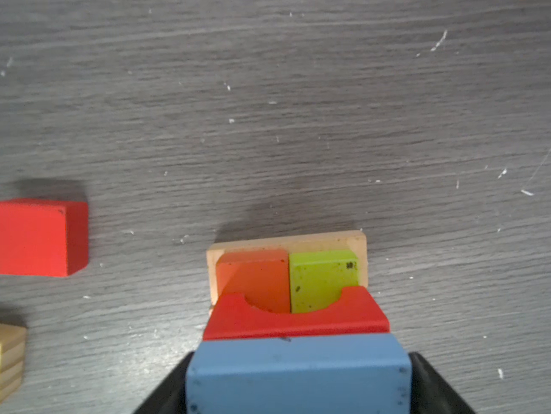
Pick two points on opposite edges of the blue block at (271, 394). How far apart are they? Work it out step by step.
Actual span: about 5.8 cm
Edge pixels: (186, 394), (409, 394)
Span in the image = 409 - 186 = 223 px
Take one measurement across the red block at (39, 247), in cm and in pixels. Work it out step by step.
Actual span: about 3.2 cm
Edge pixels: (39, 199), (39, 275)
Span in the image = 275 - 199 = 76 px
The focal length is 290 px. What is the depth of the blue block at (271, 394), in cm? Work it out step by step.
Depth = focal length * actual span / span in the image = 290 * 5.8 / 223 = 7.5 cm
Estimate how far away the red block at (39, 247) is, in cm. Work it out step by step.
Depth = focal length * actual span / span in the image = 290 * 3.2 / 76 = 12.2 cm
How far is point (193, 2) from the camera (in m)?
0.130
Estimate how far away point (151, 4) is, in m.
0.129
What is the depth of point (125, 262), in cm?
14.2
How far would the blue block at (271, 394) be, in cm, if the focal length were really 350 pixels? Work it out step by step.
Depth = focal length * actual span / span in the image = 350 * 5.8 / 223 = 9.1 cm
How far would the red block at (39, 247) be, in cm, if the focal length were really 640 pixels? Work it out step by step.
Depth = focal length * actual span / span in the image = 640 * 3.2 / 76 = 26.9 cm
